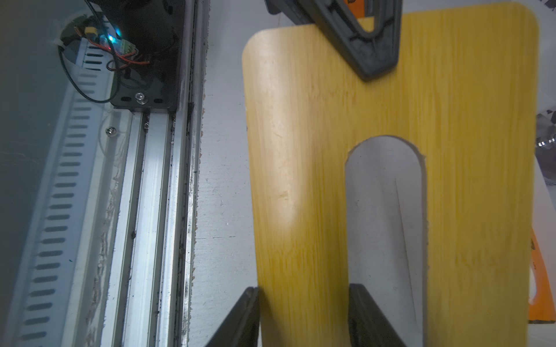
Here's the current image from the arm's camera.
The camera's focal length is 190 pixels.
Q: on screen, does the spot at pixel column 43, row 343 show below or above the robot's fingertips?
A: The spot at pixel column 43, row 343 appears below the robot's fingertips in the picture.
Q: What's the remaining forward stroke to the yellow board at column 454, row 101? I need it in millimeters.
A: Still 28 millimeters.
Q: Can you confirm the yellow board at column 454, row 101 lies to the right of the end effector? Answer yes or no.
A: Yes.
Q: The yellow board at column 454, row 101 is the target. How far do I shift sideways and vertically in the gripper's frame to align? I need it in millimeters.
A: You'd move 70 millimeters right and 79 millimeters up.
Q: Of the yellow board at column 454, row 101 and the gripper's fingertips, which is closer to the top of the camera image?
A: The yellow board at column 454, row 101 is nearer the top of the camera image than the gripper's fingertips.
